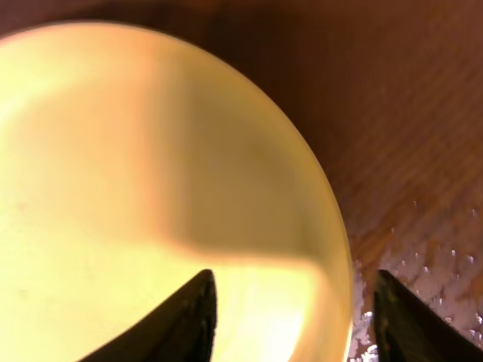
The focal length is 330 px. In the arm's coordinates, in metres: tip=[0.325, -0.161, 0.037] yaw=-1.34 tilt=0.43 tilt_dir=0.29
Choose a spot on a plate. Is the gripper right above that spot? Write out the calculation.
Plate: pixel (149, 181)
Where the gripper would land: (293, 266)
Offset right in the image ≈ -0.059 m
Offset up in the image ≈ 0.033 m
Image right, in the arm's axes = (cos(yaw), sin(yaw)) = (cos(-1.34), sin(-1.34)) = (0.229, -0.973)
Image up, in the arm's axes = (-sin(yaw), cos(yaw)) = (0.973, 0.229)
Move = offset right × image right + offset up × image up = -0.059 × (0.229, -0.973) + 0.033 × (0.973, 0.229) = (0.019, 0.065) m
New position = tip + move = (0.325, -0.161) + (0.019, 0.065) = (0.344, -0.096) m
Distance to move = √(0.019² + 0.065²) = 0.068 m
Lined up (within 0.02 m)? 0.068 ≥ 0.02, so no
